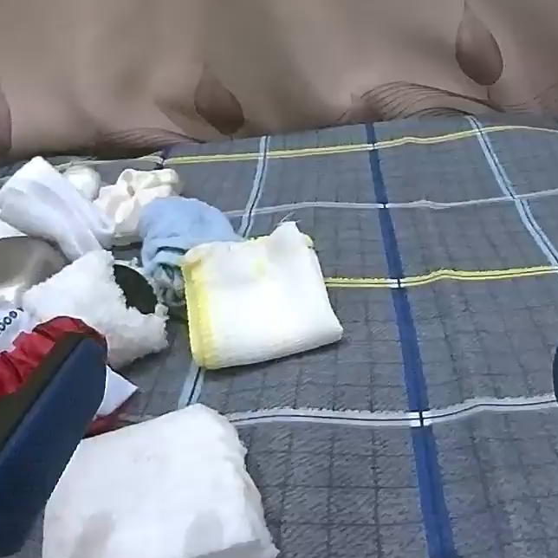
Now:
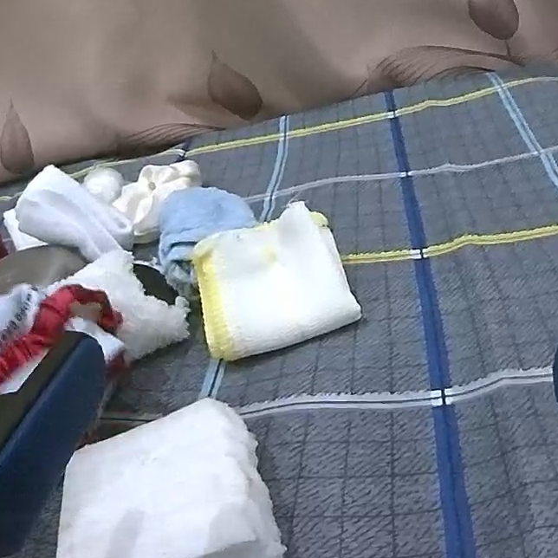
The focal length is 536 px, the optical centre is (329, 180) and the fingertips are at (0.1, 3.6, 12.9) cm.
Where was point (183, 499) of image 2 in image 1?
[179, 500]
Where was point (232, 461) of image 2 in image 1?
[230, 465]
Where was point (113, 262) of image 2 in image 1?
[96, 262]
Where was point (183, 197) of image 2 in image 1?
[168, 203]
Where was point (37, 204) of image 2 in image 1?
[23, 194]
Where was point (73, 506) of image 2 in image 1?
[62, 502]
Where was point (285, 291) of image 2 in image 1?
[272, 305]
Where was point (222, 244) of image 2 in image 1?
[214, 254]
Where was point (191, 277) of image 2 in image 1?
[175, 283]
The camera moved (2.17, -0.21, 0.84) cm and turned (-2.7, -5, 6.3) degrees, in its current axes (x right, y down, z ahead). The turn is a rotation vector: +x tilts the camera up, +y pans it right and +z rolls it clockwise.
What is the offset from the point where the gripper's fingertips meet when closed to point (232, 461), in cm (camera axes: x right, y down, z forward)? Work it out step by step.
In image 1: (230, 465)
Lens distortion: large, but it mostly cancels out here
Without the rotation = (230, 465) rotated by (2.7, 5, -6.3) degrees = (309, 437)
Disparity in x = 309 - 232 = 77 px
Pixels from centre = 309 - 329 = -20 px
Depth = (focal length * move right - pixels from centre * move ahead) / disparity = (536 * 2.17 - (-20) * 0.84) / 77 = (1163.12 - (-16.8)) / 77 = 1179.92 / 77 = 15.3 cm
Right of the camera ~ -3.1 cm
Down from the camera ~ 9.0 cm
From the fingertips = (right, down, depth) - fingertips = (-3.1, 9.0, 15.3) - (0.1, 3.6, 12.9) = (-3.2, 5.4, 2.4) cm
Would closing now pinch that exact spot? no
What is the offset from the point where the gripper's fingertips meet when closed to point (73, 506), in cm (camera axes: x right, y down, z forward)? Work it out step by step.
In image 1: (62, 502)
Lens distortion: too large to triangulate
Depth by eye ~ 14.1 cm
Right of the camera ~ -8.7 cm
Down from the camera ~ 11.0 cm
From the fingertips = (right, down, depth) - fingertips = (-8.7, 11.0, 14.1) - (0.1, 3.6, 12.9) = (-8.8, 7.4, 1.2) cm
Would closing now pinch that exact spot? no
